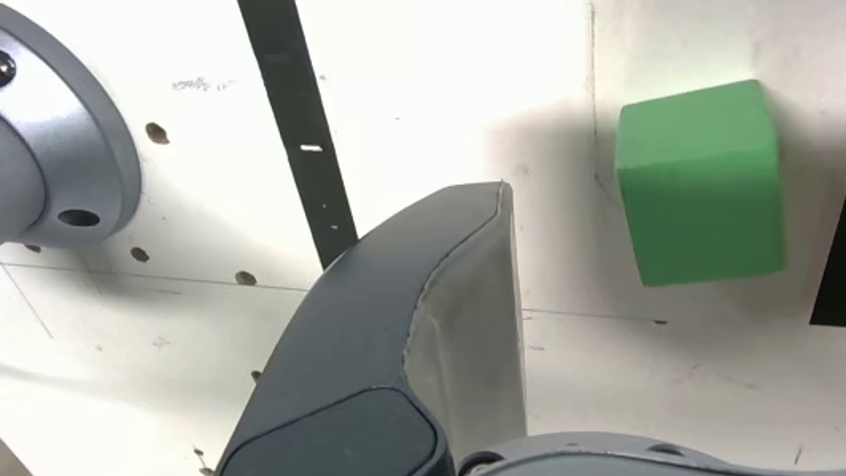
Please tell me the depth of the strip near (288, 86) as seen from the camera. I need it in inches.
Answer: About 8.3 in from the camera.
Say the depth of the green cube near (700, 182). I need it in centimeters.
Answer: Maybe 15.6 cm.
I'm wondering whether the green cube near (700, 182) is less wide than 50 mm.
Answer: Yes
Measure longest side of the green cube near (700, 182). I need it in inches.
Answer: 2.2 in end to end.
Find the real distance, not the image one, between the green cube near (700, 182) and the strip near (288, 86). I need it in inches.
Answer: Best guess: 5.5 in.
